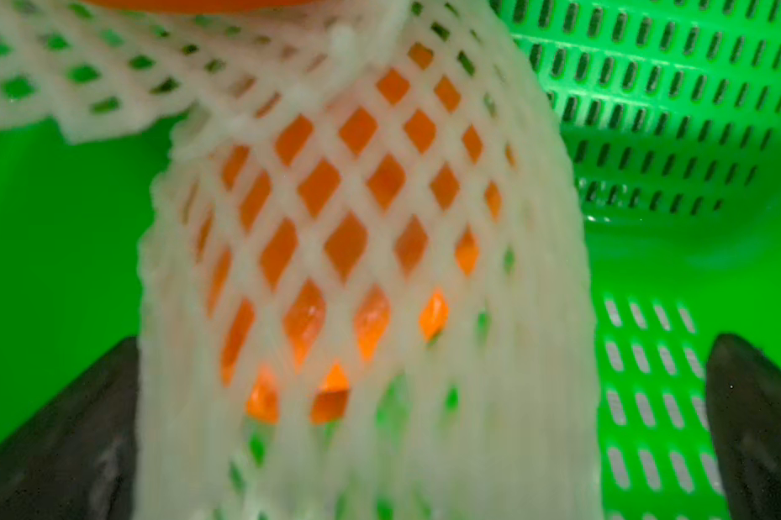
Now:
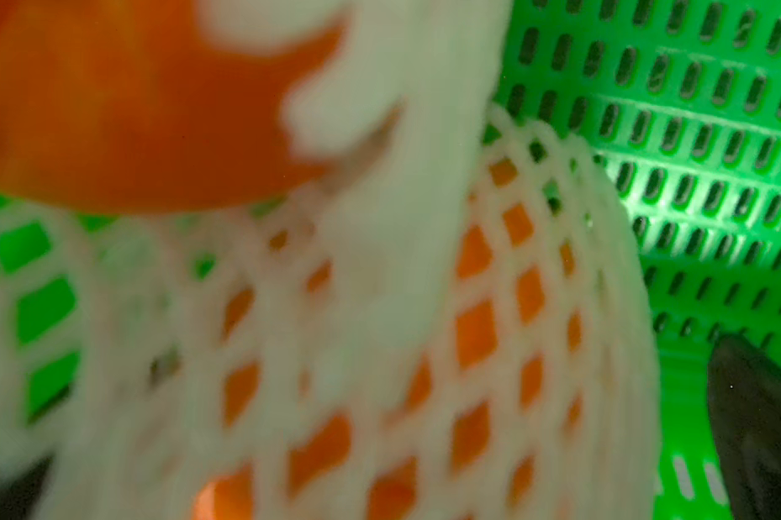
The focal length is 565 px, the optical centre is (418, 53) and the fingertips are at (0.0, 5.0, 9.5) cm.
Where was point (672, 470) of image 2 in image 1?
[604, 306]
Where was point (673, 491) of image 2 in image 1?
[606, 320]
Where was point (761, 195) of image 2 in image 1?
[663, 71]
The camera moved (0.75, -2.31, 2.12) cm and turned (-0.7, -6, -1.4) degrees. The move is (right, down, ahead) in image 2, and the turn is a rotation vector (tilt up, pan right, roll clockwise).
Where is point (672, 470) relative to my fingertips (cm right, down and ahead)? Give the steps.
Same point in image 1: (604, 306)
Lens distortion: small
With the camera's turn undone = (604, 306) rotated by (0.7, 6, 1.4) degrees = (664, 313)
Disparity in y = 313 - 470 = -157 px
Pixels from centre = 313 - 53 = 260 px
Depth = (focal length × move down - pixels from centre × move ahead) / disparity = (565 × (-2.31) - 260 × 2.12) / (-157) = (-1305.15 - 551.2) / (-157) = -1856.35 / (-157) = 11.8 cm
Right of the camera ≈ 5.3 cm
Down from the camera ≈ 8.2 cm
Offset = (right, down, depth) - fingertips = (5.3, 8.2, 11.8) - (0.0, 5.0, 9.5) = (5.3, 3.2, 2.3) cm
Between the fingers? no
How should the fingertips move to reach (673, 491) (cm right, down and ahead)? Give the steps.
Same point in image 1: (606, 320)
Lens distortion: small
With the camera's turn undone = (606, 320) rotated by (0.7, 6, 1.4) degrees = (666, 328)
Disparity in y = 328 - 491 = -163 px
Pixels from centre = 328 - 53 = 275 px
Depth = (focal length × move down - pixels from centre × move ahead) / disparity = (565 × (-2.31) - 275 × 2.12) / (-163) = (-1305.15 - 583) / (-163) = -1888.15 / (-163) = 11.6 cm
Right of the camera ≈ 5.2 cm
Down from the camera ≈ 8.4 cm
Offset = (right, down, depth) - fingertips = (5.2, 8.4, 11.6) - (0.0, 5.0, 9.5) = (5.2, 3.4, 2.1) cm
Between the fingers? no
